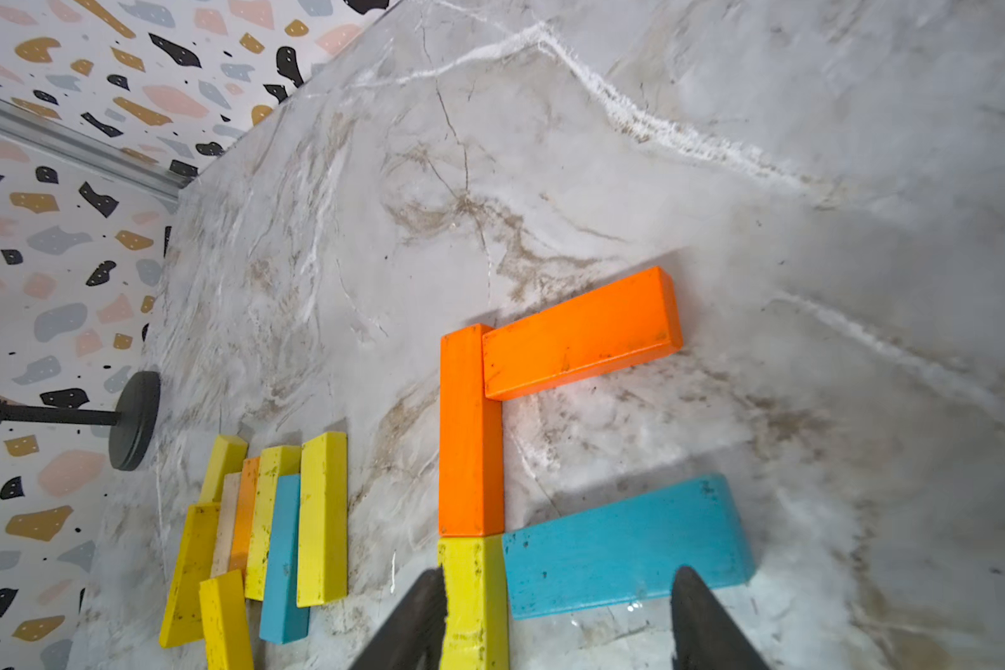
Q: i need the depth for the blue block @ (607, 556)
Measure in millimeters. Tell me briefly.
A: Estimated at 146 millimeters.
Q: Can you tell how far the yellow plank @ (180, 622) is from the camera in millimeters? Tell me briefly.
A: It's roughly 309 millimeters from the lens.
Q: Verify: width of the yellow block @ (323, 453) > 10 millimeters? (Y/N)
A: Y
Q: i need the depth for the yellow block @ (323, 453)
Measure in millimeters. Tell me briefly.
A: 262 millimeters or so.
